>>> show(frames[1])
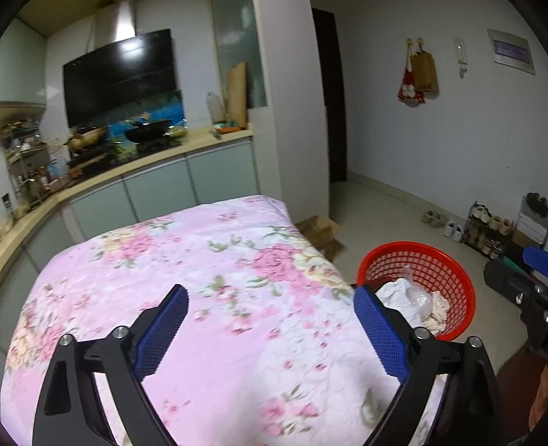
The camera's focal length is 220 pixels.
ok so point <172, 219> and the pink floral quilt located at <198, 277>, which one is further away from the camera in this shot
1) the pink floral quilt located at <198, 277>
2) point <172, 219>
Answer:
2
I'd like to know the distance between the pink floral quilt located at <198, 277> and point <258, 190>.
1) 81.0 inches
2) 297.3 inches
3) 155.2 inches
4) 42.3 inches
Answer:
4
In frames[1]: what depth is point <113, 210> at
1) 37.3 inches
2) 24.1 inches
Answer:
1
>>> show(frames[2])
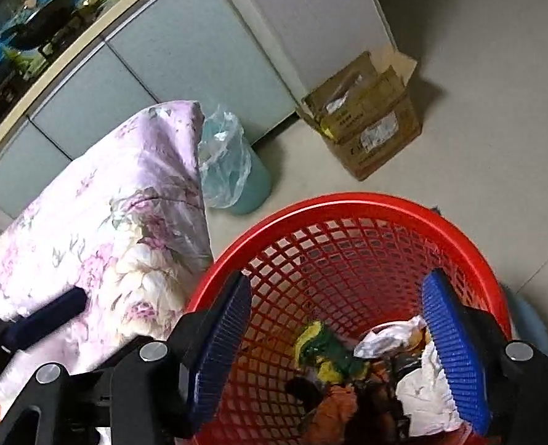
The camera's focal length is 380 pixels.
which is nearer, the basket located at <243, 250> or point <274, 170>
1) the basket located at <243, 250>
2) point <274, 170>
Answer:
1
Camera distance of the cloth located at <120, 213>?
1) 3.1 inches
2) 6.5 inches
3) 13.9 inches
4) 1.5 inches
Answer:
3
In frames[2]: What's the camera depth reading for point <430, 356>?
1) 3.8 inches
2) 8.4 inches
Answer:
2
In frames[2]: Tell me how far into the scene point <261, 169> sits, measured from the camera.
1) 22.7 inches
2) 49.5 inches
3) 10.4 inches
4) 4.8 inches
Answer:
2
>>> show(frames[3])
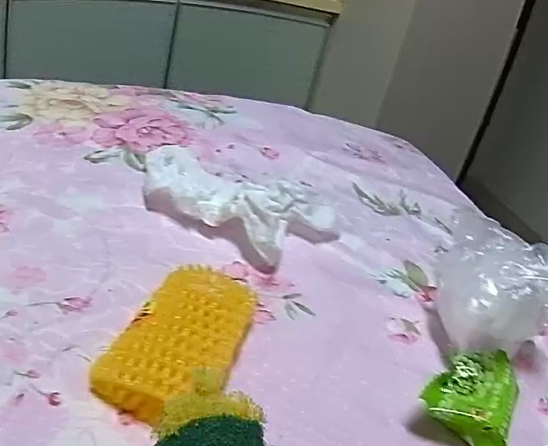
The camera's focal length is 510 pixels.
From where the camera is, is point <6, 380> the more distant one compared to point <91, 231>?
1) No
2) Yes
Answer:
1
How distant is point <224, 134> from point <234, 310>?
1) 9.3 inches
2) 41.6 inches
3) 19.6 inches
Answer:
1
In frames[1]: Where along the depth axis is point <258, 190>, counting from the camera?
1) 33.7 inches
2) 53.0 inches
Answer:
2
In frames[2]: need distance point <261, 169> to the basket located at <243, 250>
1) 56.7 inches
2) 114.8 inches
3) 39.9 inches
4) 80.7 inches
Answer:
3
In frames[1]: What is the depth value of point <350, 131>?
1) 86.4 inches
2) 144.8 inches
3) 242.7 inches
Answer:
1
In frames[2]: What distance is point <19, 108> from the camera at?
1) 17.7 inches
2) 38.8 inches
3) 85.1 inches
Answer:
2
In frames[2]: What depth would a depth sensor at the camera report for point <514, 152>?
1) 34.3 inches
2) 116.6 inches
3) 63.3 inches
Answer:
1
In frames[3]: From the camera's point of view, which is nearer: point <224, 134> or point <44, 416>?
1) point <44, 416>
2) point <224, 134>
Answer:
1
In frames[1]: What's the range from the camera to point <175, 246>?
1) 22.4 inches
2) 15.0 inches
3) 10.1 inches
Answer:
2
